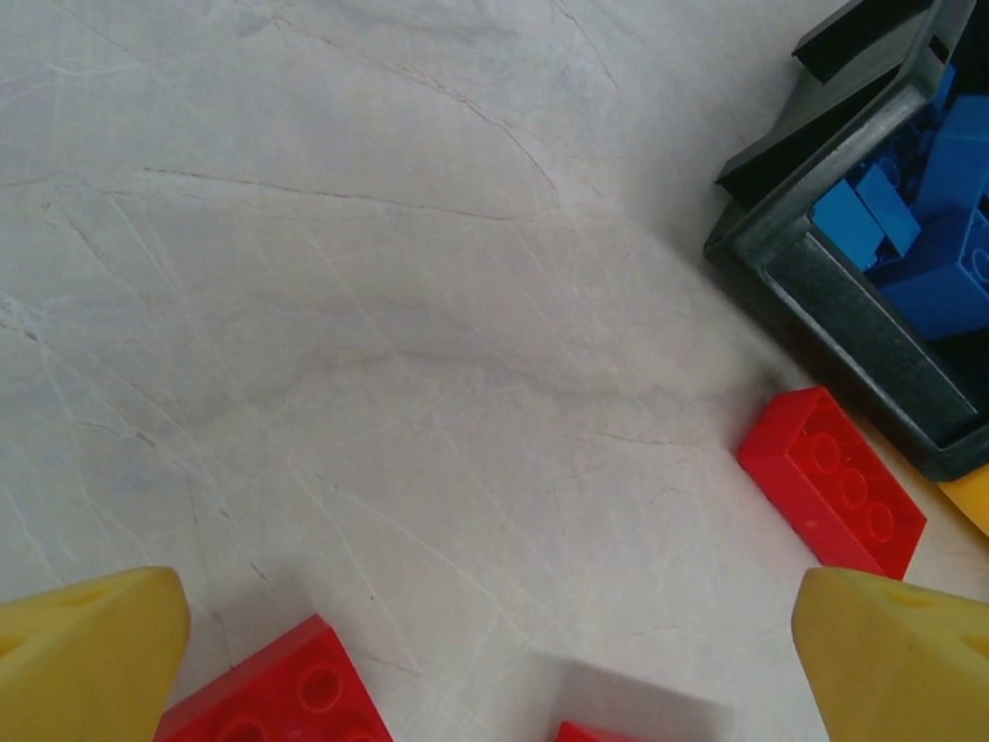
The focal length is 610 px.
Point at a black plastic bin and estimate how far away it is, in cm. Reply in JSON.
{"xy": [778, 192], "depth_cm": 17.3}
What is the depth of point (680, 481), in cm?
19.5
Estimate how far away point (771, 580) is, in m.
0.203
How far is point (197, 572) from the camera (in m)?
0.134
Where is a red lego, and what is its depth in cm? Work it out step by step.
Pixel: (805, 452)
Edge pixels: (768, 408), (903, 575)
Apparent size = sqrt((903 - 768)^2 + (575 - 408)^2) = 215 px
Real size ≈ 6.8 cm
Depth = focal length * real size / apparent size = 610 * 6.8 / 215 = 19.3 cm
